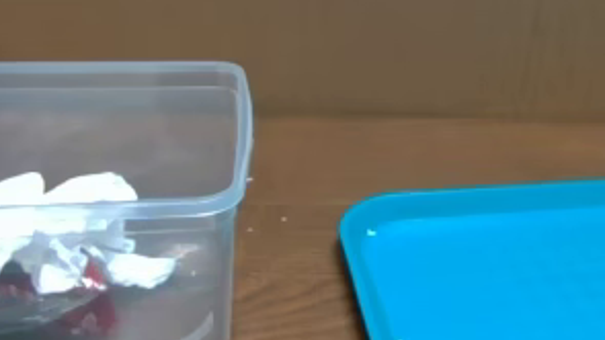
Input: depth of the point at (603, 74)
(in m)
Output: 0.600m
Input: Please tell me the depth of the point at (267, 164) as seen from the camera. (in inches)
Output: 21.1in
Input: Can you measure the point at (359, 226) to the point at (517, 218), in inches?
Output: 4.5in
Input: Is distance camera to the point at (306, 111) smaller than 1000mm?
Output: yes
